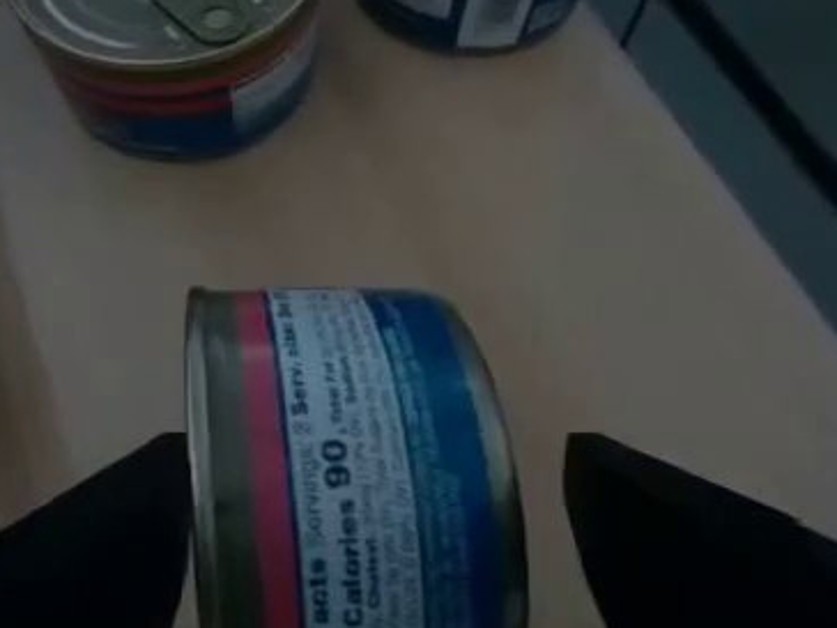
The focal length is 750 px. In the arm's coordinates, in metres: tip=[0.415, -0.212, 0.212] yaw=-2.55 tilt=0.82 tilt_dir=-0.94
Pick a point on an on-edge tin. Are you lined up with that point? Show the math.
On-edge tin: at (352, 502)
Going straight down, the gripper lands at: (388, 461)
Gap right in the image ~ -0.006 m
Gap up in the image ~ -0.008 m
Image right, in the arm's axes = (cos(yaw), sin(yaw)) = (cos(-2.55), sin(-2.55)) = (-0.830, -0.558)
Image up, in the arm's axes = (-sin(yaw), cos(yaw)) = (0.558, -0.830)
Move = gap right * image right + gap up * image up = -0.006 * (-0.830, -0.558) + (-0.008) * (0.558, -0.830) = (0.001, 0.010) m
New position = tip + move = (0.415, -0.212) + (0.001, 0.010) = (0.416, -0.202) m
Distance to move = sqrt(0.001**2 + 0.010**2) = 0.010 m
Lined up (within 0.02 m)? 0.010 < 0.02, so yes
